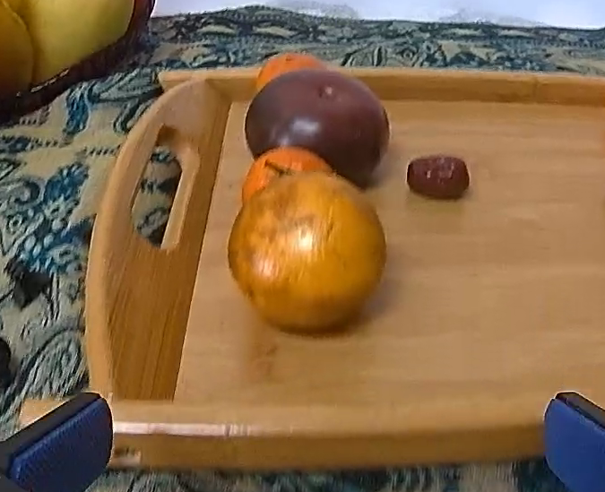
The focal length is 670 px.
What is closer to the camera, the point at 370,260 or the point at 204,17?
the point at 370,260

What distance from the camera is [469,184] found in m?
0.301

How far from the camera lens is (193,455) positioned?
19.0 centimetres

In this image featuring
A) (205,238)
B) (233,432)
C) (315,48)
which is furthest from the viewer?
(315,48)

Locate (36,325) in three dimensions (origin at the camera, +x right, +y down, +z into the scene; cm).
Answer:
(-10.6, 3.2, 25.2)

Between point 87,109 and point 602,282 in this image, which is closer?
point 602,282

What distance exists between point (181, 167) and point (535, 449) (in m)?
0.207

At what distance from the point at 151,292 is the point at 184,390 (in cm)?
3.9

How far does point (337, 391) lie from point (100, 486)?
84mm

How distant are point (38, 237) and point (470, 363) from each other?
0.646 ft

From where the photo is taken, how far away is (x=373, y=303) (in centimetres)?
24.9

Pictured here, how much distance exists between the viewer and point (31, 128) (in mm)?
399

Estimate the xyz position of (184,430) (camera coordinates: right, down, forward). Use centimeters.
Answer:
(-3.4, 5.2, 18.3)

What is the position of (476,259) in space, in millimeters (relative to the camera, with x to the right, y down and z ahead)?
(71, 6, 268)

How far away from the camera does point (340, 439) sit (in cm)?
18.5

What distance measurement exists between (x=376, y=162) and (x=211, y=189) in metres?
0.078

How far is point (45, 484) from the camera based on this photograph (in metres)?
0.102

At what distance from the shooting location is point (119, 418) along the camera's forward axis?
7.30 inches

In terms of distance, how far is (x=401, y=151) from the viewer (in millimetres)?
336

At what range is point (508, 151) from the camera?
0.338 m

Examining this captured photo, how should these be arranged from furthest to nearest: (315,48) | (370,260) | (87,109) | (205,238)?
(315,48)
(87,109)
(205,238)
(370,260)

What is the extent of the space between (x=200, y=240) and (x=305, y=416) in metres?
0.115

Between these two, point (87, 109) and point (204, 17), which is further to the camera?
point (204, 17)
